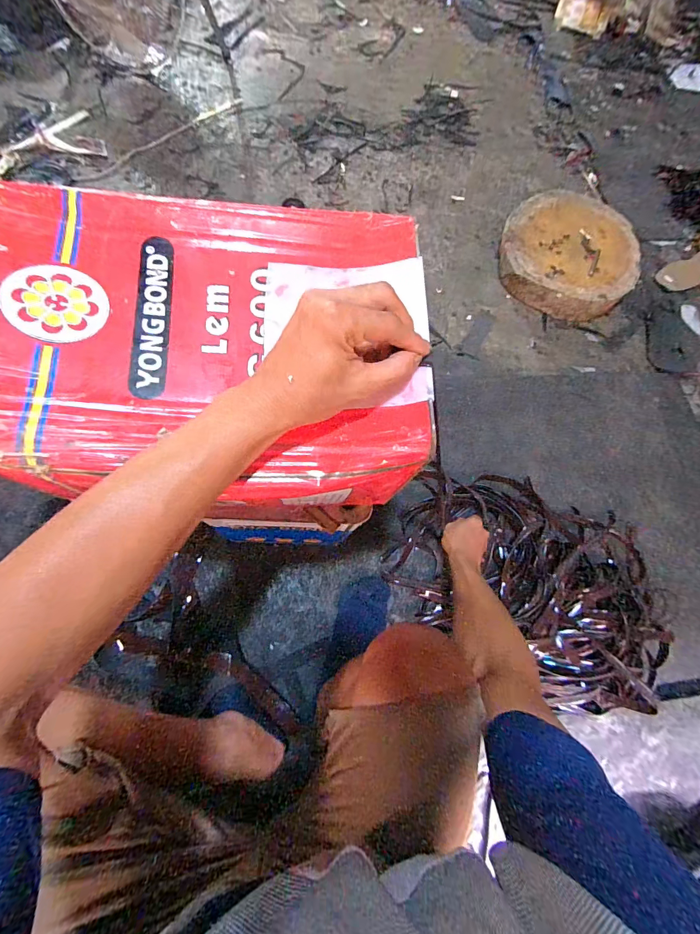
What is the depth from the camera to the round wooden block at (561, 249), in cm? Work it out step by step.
Edges: (498, 257), (641, 257)
True size across the view ≈ 37.2 cm
Size in the image = 641 − 498 = 143 px
Focal length ≈ 370 px
Depth = focal length × true size ÷ size in the image = 370 × 37.2 ÷ 143 = 96.3 cm
